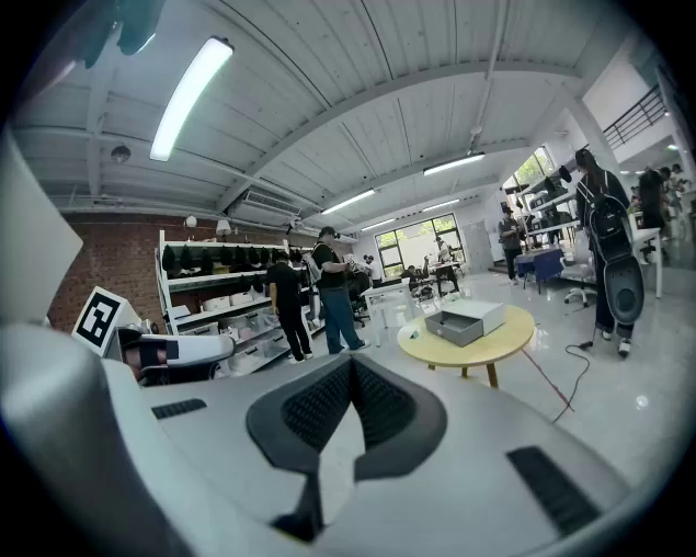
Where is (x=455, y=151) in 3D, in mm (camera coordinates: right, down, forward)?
(1997, -2355, 2244)

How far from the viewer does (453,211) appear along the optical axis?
167.50 inches

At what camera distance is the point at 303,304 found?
2945mm

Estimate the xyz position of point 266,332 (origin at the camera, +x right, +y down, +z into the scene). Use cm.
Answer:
(-116.4, 78.4, 218.4)

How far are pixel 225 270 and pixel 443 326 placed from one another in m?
2.314

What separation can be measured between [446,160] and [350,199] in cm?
200.0

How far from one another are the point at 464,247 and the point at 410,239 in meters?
1.784

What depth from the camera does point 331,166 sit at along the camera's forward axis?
2360 millimetres

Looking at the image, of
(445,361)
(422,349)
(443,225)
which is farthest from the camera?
(443,225)

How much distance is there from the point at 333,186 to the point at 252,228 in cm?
181.3

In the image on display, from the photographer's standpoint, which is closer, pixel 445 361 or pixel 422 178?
pixel 445 361

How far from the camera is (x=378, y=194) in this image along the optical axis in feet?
12.121

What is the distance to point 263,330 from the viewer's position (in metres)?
2.080

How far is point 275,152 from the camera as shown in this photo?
1.608m

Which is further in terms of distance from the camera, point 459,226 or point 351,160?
point 459,226

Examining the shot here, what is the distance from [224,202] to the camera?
214.3 centimetres

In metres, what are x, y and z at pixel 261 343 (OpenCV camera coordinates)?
(-1.123, 0.851, 1.934)

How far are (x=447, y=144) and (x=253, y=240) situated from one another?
393.0 centimetres

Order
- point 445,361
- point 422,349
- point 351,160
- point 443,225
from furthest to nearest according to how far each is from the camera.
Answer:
1. point 443,225
2. point 351,160
3. point 422,349
4. point 445,361

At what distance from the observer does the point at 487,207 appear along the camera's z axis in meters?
3.999

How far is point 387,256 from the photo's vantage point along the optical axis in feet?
16.238

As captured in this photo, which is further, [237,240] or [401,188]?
[401,188]

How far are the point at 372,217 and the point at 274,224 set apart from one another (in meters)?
2.753
